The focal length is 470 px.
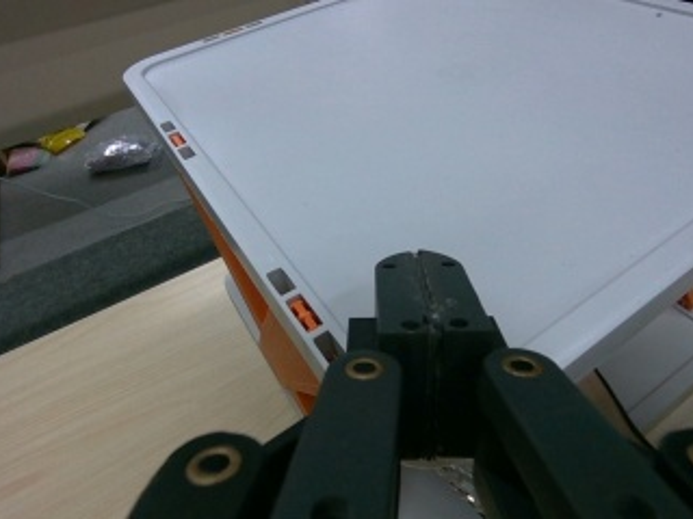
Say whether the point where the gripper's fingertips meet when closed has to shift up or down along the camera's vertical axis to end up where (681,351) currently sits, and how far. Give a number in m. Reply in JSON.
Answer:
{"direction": "down", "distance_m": 0.046}

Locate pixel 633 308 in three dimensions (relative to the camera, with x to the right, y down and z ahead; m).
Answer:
(0.065, 0.011, 0.102)

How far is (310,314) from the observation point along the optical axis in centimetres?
11.7

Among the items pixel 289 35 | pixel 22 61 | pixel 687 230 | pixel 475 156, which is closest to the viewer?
pixel 687 230

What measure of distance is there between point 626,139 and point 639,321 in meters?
0.073

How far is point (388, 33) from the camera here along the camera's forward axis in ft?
0.793

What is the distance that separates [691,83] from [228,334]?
0.976 ft

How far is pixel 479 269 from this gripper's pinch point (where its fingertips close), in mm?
20

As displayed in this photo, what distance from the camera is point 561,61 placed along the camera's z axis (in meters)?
0.194

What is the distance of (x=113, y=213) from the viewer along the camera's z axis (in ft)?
5.225

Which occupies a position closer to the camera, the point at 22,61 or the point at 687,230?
the point at 687,230

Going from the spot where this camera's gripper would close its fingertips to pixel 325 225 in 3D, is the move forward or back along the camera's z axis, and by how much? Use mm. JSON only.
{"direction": "forward", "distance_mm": 30}

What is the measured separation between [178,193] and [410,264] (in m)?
1.644

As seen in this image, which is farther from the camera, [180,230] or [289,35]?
[180,230]

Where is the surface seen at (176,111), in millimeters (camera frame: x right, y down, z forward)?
(-74, -65, 212)

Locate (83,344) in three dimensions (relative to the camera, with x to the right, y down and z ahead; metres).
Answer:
(-0.190, 0.062, 0.352)

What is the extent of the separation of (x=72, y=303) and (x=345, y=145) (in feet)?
4.491

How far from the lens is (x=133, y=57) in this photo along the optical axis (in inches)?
52.13

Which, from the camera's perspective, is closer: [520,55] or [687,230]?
[687,230]

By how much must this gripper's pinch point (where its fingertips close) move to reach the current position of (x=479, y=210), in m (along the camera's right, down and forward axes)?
(0.022, -0.022, 0.024)

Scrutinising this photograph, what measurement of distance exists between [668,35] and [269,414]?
0.937ft

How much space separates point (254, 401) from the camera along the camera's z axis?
11.70 inches

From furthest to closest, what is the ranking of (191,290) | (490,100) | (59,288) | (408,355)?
(59,288) → (191,290) → (490,100) → (408,355)

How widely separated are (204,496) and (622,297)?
0.097m

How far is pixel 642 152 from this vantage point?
142mm

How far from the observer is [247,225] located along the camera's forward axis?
0.475 ft

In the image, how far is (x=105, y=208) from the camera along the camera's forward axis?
162.0cm
